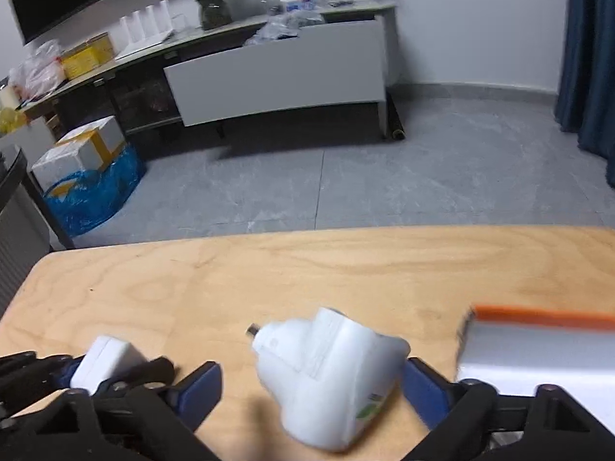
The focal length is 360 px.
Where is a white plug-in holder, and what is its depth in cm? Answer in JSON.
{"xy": [329, 371], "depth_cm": 12.6}
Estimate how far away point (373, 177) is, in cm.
91.1
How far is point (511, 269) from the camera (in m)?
0.202
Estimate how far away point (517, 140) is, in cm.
96.3
